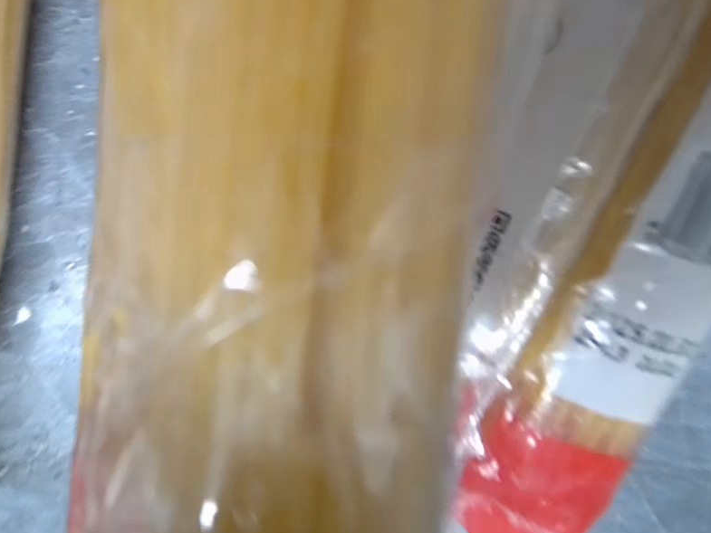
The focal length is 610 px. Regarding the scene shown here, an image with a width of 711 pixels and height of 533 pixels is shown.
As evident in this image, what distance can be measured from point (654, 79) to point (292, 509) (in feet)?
0.355

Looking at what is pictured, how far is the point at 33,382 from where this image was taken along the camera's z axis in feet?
0.624

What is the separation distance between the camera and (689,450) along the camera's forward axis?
7.64 inches

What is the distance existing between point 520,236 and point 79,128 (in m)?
0.122

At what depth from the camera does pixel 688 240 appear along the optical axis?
0.139m

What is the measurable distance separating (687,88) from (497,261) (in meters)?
0.050

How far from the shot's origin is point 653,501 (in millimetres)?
200

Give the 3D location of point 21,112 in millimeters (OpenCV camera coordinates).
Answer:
(-98, -42, 161)

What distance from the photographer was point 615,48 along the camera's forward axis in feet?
0.425

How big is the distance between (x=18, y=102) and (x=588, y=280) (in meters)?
0.151

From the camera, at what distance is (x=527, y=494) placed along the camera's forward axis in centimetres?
16.6

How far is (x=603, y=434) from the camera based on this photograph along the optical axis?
0.159 m

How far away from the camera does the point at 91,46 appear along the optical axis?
6.14 inches

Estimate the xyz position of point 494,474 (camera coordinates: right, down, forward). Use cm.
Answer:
(3.2, 4.7, 16.6)

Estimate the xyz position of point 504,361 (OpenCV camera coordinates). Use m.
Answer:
(0.033, 0.020, 0.154)

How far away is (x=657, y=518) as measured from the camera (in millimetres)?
201
